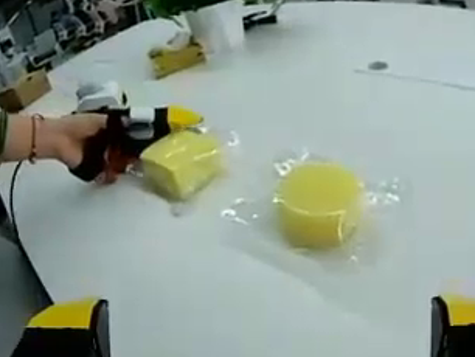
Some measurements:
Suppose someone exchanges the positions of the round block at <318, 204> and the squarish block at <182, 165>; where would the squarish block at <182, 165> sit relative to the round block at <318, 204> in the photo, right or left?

right

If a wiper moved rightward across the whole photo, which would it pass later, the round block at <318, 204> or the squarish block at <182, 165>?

the round block

